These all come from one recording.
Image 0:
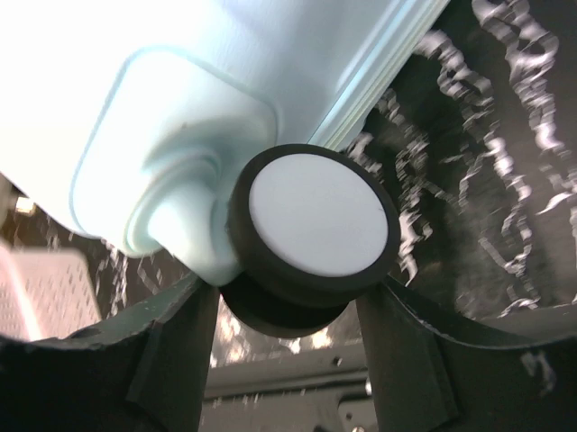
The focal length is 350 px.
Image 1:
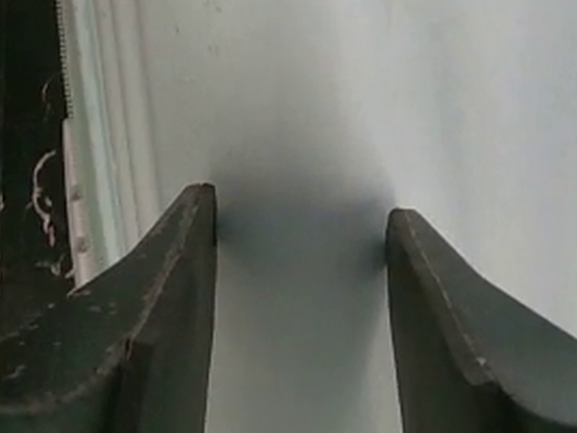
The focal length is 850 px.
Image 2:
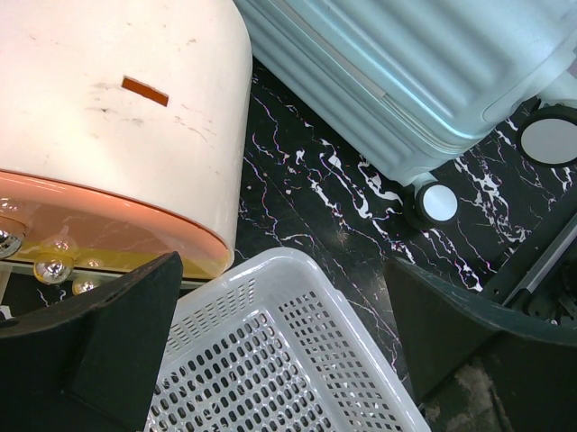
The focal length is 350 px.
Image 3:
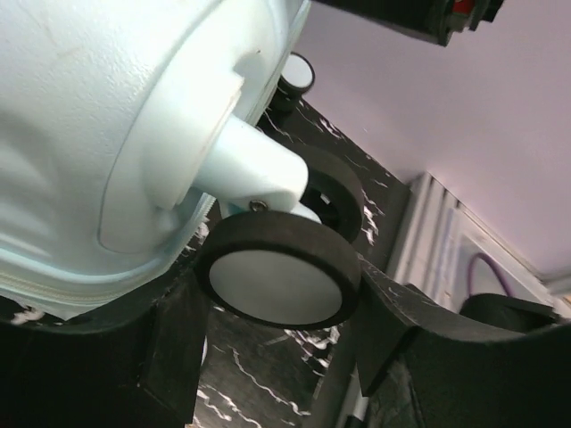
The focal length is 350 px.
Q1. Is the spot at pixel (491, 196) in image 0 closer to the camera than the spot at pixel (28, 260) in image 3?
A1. no

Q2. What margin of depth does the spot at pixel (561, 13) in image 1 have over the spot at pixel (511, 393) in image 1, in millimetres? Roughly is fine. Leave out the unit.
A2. 73

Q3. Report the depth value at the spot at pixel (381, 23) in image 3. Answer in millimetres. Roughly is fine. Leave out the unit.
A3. 201

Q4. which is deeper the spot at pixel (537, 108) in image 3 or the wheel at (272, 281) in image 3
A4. spot at pixel (537, 108) in image 3

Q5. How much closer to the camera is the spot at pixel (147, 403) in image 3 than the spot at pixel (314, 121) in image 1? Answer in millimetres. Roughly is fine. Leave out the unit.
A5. 60

